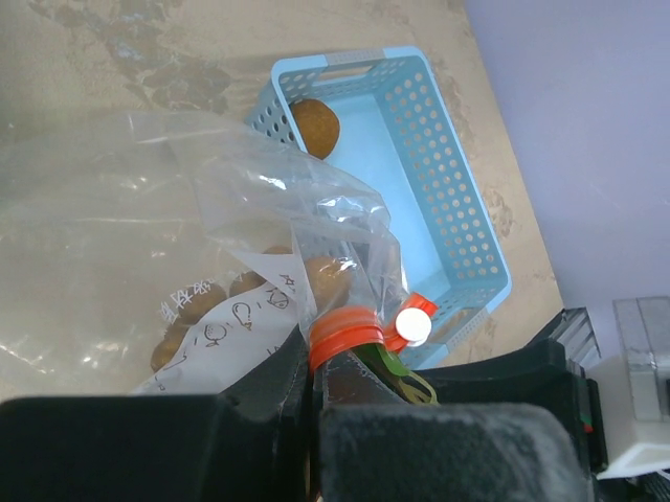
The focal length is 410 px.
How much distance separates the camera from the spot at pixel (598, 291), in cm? 70.4 cm
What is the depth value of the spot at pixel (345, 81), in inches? 16.6 in
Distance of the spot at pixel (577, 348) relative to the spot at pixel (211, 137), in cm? 67.9 cm
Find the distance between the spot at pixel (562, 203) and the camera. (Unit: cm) 70.1 cm
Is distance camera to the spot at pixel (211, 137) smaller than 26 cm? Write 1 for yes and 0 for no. 0
